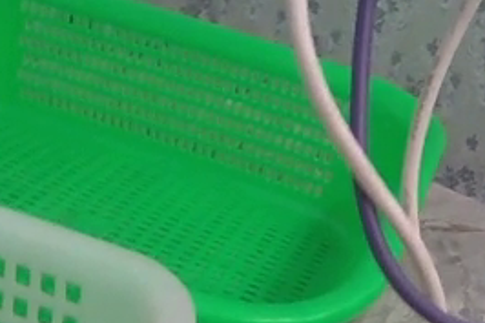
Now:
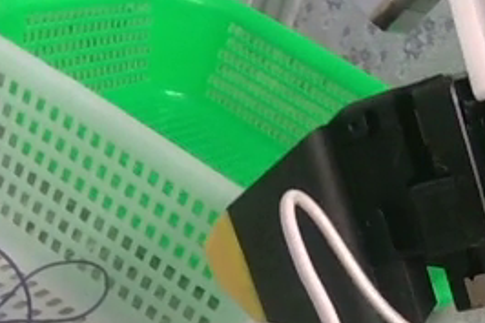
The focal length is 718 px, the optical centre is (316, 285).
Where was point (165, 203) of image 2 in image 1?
out of view
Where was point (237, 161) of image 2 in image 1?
[82, 166]
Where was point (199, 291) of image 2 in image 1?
out of view
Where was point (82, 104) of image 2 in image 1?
out of view
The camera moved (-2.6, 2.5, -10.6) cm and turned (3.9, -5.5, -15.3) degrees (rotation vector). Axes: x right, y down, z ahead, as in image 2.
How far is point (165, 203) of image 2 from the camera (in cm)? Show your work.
Match in image 1: out of view, so can't triangulate
Estimated depth ≈ 39.2 cm
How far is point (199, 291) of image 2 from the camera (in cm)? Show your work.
Match in image 1: out of view, so can't triangulate
Estimated depth ≈ 39.8 cm
